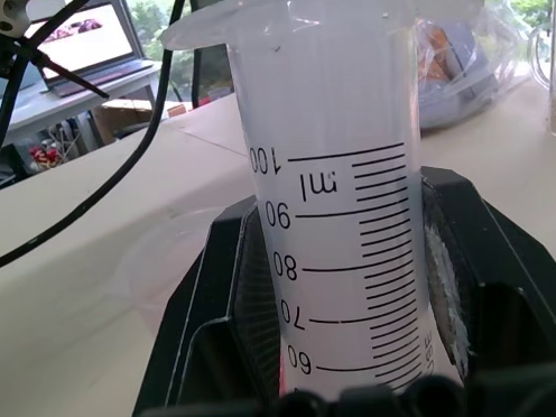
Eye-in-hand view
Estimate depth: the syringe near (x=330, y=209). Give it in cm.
7.5 centimeters or so.

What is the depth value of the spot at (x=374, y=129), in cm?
Its depth is about 7.4 centimeters.

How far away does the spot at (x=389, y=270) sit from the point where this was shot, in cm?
It's about 7.9 centimeters away.

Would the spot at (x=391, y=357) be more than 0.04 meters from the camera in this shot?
yes

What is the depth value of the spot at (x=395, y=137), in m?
Roughly 0.075 meters.

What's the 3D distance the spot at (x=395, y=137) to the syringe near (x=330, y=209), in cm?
About 1.7 centimeters, straight-line.

